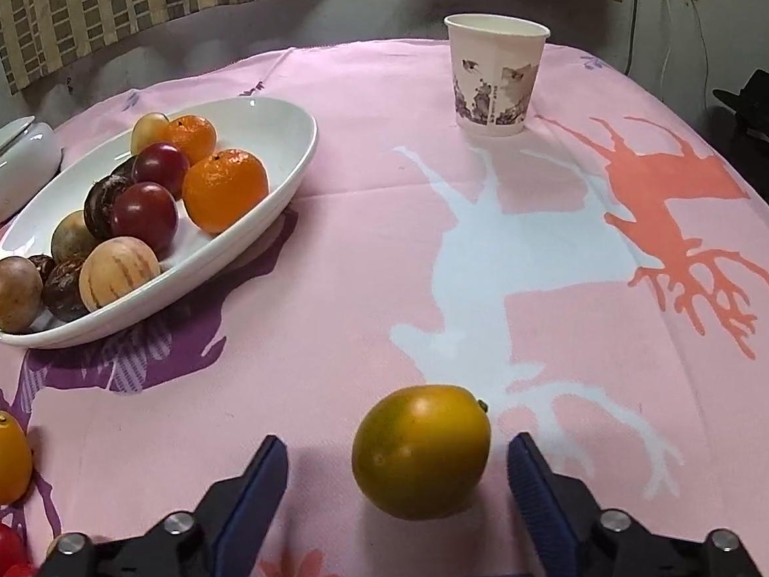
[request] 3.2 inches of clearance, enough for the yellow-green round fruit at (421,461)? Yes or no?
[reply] Yes.
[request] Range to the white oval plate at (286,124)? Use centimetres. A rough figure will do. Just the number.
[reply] 24
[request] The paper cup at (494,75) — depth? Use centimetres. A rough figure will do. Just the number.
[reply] 22
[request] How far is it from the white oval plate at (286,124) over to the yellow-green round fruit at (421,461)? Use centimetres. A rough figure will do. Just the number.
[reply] 24
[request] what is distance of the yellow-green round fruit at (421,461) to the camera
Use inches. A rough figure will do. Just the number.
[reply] 4
